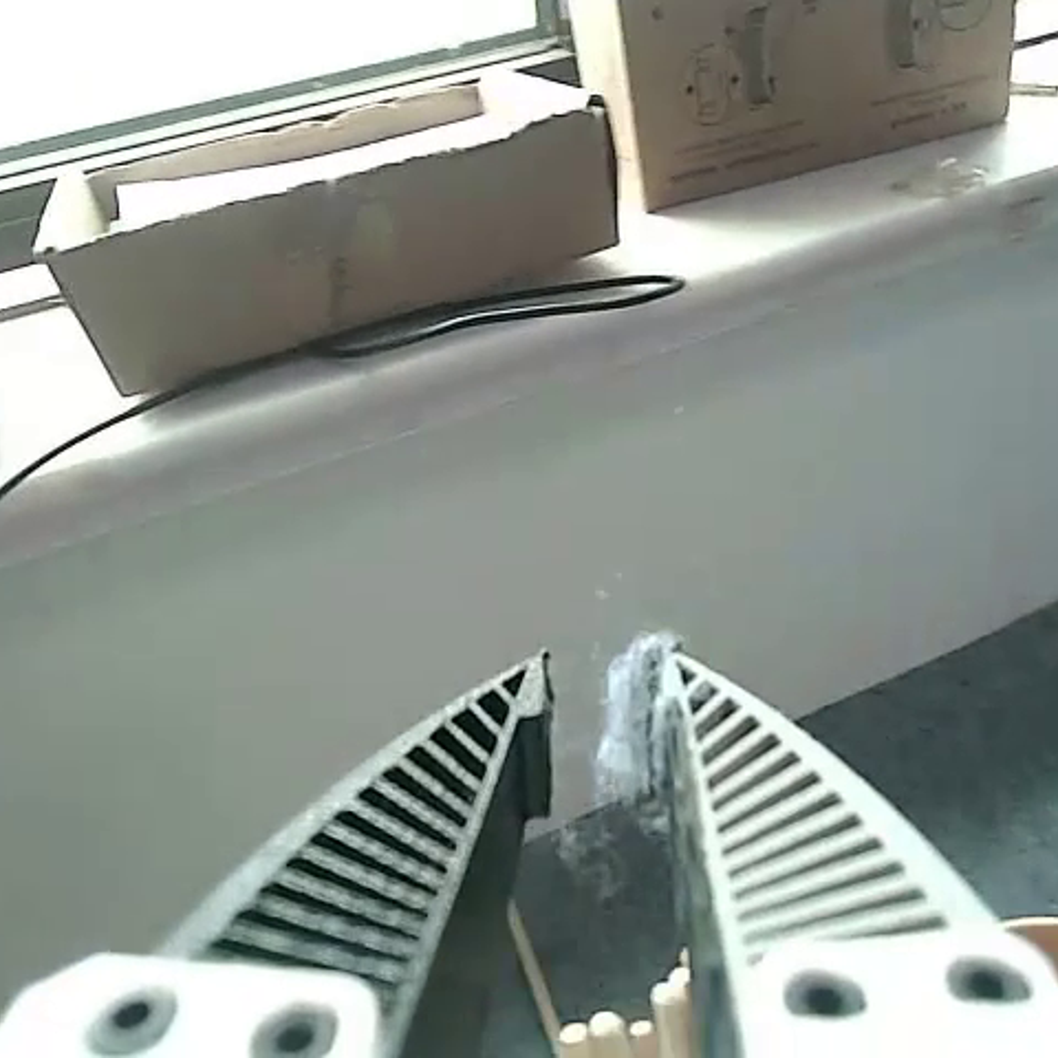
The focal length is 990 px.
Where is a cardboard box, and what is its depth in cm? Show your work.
Position in the image: (243, 247)
Edge pixels: (64, 293), (610, 162)
Apparent size = √((610 - 64)² + (293 - 162)²) = 561 px
Actual size ≈ 17.5 cm
Distance from the camera = focal length · actual size / apparent size = 990 · 17.5 / 561 = 30.9 cm
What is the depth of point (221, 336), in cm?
31.9
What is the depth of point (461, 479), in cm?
37.2
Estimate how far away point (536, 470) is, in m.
0.385
